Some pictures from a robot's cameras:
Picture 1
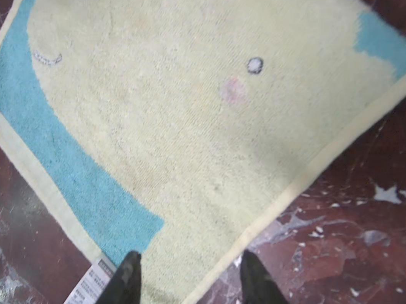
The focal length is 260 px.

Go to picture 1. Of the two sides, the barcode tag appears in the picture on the left.
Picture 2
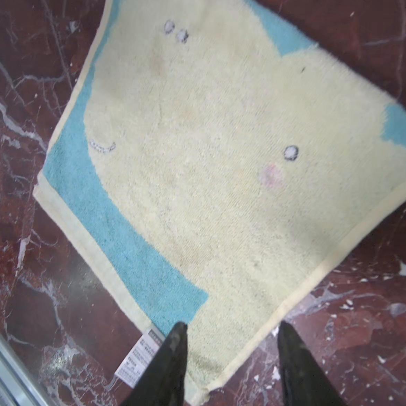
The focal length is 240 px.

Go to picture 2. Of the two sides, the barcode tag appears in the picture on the left.
